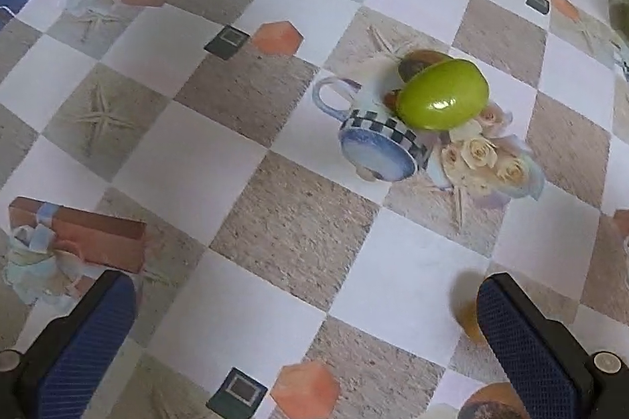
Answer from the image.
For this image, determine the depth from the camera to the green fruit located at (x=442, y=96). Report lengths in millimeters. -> 204
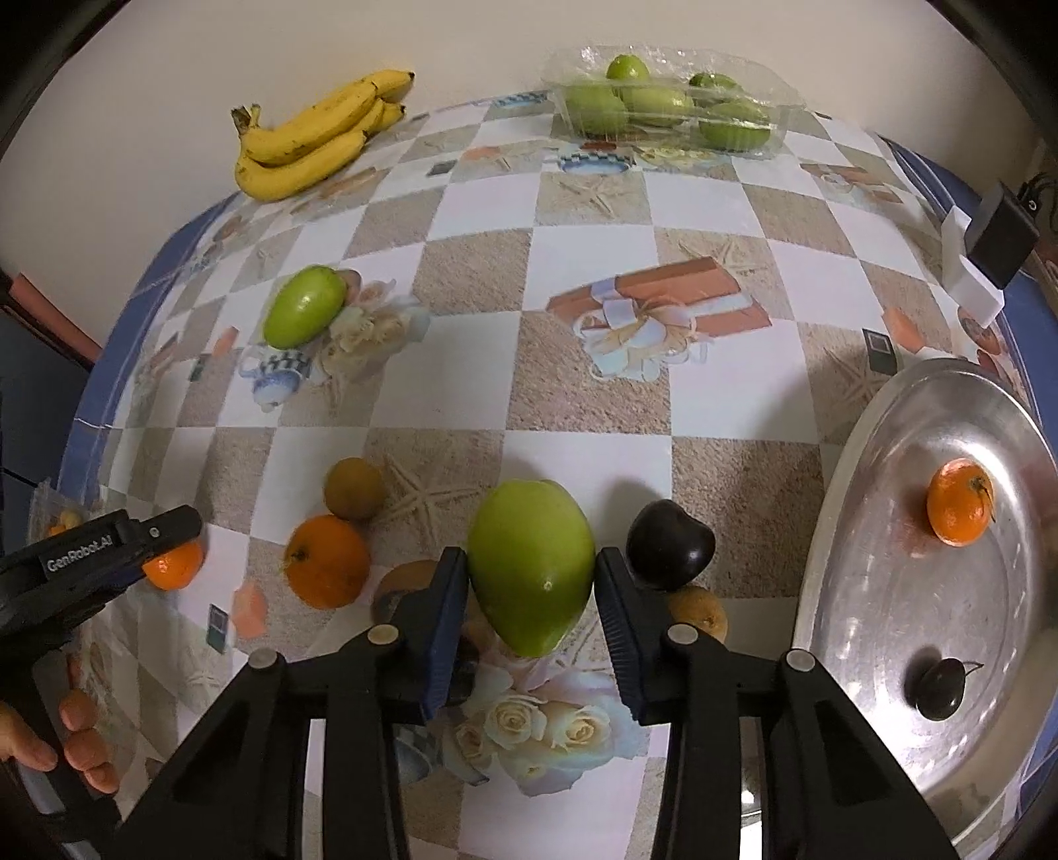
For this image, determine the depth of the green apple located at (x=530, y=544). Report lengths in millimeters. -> 106
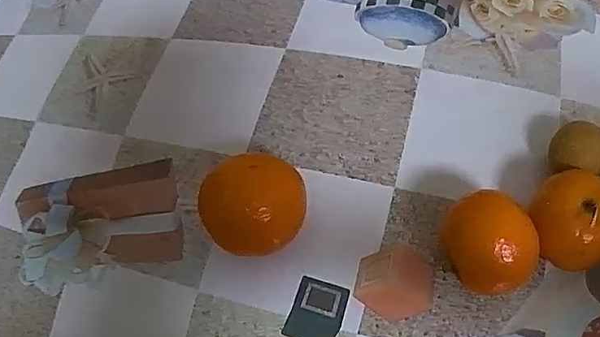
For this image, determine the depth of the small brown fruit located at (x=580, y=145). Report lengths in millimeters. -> 177
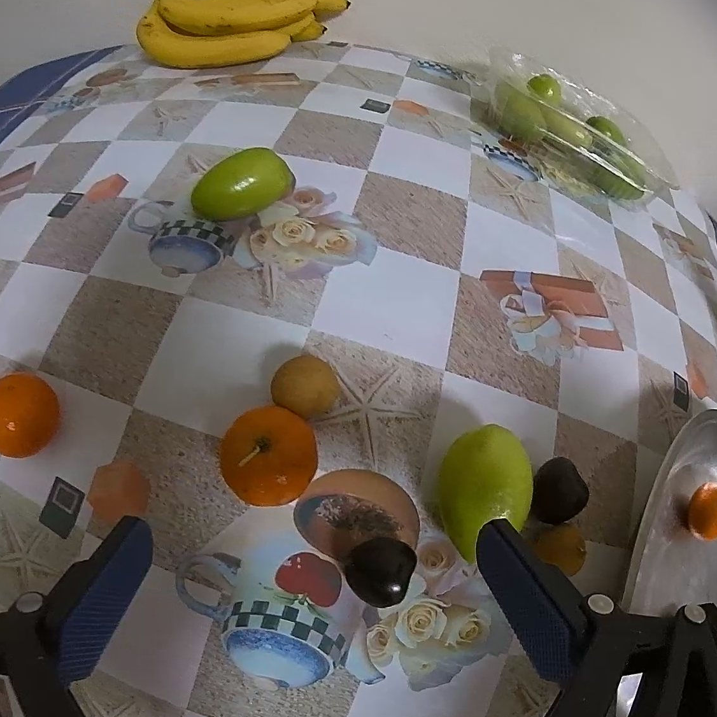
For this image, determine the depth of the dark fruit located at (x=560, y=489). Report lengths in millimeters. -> 141
